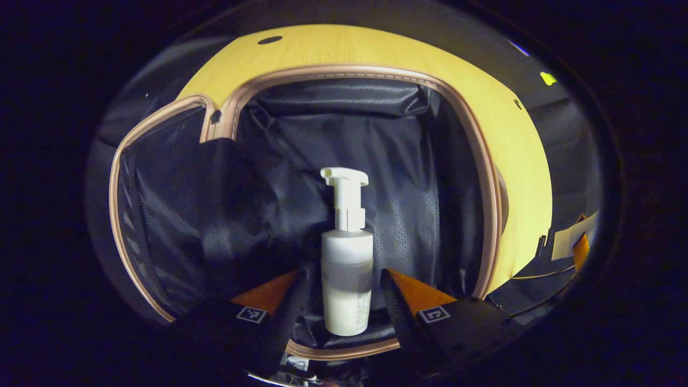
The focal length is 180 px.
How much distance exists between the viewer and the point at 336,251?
122mm

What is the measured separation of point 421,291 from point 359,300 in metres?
0.053

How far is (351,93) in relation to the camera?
147 mm

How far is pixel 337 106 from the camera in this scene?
0.159 metres

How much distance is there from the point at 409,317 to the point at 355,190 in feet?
0.355

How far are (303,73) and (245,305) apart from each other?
8.28 inches

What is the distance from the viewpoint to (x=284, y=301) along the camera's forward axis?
0.084 meters

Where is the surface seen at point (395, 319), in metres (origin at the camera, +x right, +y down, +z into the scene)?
(0.030, 0.089, 0.081)

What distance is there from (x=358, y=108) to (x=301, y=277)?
0.191 meters

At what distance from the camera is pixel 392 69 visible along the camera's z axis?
0.124 metres

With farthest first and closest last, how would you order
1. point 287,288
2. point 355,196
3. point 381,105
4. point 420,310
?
point 381,105, point 355,196, point 287,288, point 420,310

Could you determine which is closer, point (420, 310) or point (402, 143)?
point (420, 310)

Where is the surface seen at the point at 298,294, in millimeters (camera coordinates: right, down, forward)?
(-36, 82, 106)

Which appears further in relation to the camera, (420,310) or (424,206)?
(424,206)

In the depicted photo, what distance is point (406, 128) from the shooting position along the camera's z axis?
0.609 ft

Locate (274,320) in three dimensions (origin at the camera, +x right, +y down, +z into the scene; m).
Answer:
(-0.038, 0.073, 0.063)

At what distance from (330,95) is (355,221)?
0.140 metres

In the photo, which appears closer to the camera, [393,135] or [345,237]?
[345,237]

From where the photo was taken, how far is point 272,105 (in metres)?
0.144

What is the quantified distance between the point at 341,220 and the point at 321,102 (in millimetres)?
133

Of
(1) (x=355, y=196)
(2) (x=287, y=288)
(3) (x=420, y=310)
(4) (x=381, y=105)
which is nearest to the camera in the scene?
(3) (x=420, y=310)

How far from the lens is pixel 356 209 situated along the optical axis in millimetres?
133

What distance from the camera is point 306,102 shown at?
0.149 meters
